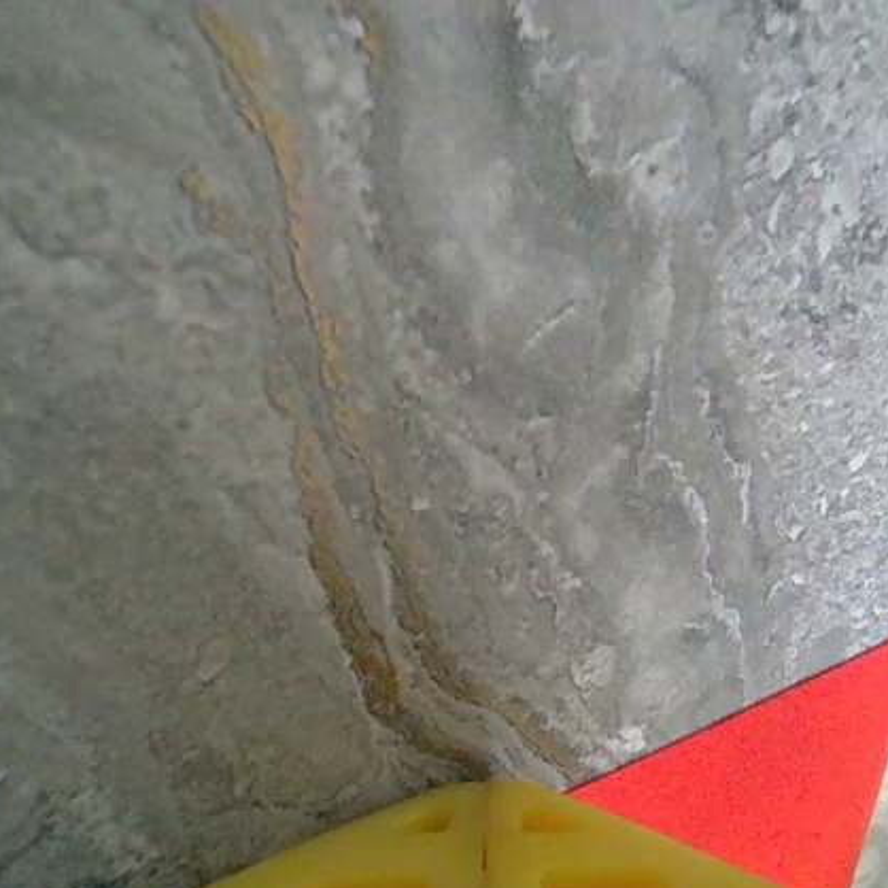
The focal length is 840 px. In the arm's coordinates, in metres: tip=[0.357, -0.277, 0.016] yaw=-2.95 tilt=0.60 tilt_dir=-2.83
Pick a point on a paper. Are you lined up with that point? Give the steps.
Paper: at (795, 776)
Going straight down, the gripper lands at: (472, 820)
Error right in the picture ≈ 0.063 m
Error up in the picture ≈ -0.023 m (measured in the arm's xy plane; from this camera angle, the point appears above the landing spot)
Picture right, in the arm's axes = (cos(yaw), sin(yaw)) = (cos(-2.95), sin(-2.95)) = (-0.982, -0.190)
Picture up, in the arm's axes = (-sin(yaw), cos(yaw)) = (0.190, -0.982)
Move = error right × picture right + error up × picture up = 0.063 × (-0.982, -0.190) + (-0.023) × (0.190, -0.982) = (-0.066, 0.011) m
New position = tip + move = (0.357, -0.277) + (-0.066, 0.011) = (0.291, -0.266) m
Distance to move = √((-0.066)² + 0.011²) = 0.067 m
Lined up (within 0.02 m)? 0.067 ≥ 0.02, so no
